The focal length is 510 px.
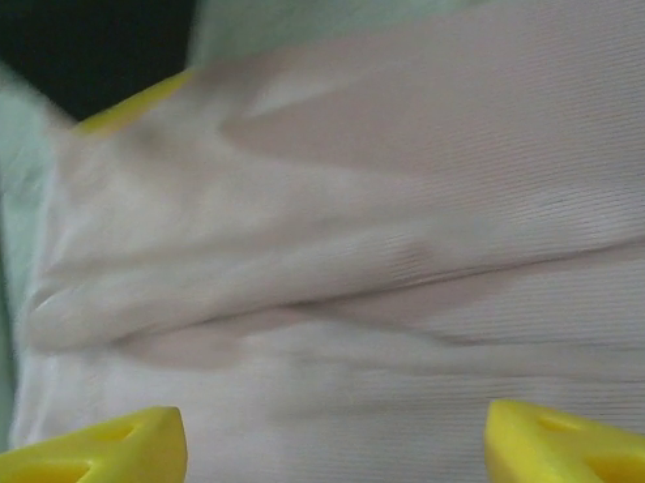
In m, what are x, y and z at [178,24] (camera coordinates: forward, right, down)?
(0.128, -0.036, -0.055)

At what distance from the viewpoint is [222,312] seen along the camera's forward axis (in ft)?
0.540

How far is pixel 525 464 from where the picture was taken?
77mm

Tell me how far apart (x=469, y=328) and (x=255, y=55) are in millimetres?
122

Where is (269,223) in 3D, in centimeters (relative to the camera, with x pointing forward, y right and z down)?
(16.9, -1.7, -0.6)

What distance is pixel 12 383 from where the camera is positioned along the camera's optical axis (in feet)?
0.579

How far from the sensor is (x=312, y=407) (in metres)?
0.151

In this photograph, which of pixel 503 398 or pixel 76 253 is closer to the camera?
pixel 503 398

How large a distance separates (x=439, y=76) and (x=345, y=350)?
94 mm

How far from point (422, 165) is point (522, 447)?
0.101 metres

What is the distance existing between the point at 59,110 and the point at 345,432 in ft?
0.376

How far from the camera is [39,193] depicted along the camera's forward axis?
19.3 cm

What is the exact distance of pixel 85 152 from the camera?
19.3 centimetres

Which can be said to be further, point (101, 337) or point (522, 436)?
point (101, 337)

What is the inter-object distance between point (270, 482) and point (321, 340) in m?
0.043

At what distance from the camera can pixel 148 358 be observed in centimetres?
16.7

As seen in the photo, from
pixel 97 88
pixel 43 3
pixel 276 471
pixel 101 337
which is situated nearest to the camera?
pixel 43 3

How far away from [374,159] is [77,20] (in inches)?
3.63

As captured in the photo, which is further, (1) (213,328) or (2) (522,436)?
(1) (213,328)

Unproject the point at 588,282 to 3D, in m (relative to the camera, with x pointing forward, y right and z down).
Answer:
(0.142, 0.075, 0.012)

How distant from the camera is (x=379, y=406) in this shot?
0.147m

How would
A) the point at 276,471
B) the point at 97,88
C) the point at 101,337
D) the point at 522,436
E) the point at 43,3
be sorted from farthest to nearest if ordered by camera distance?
1. the point at 101,337
2. the point at 276,471
3. the point at 97,88
4. the point at 43,3
5. the point at 522,436

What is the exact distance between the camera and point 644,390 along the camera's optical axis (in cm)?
13.2
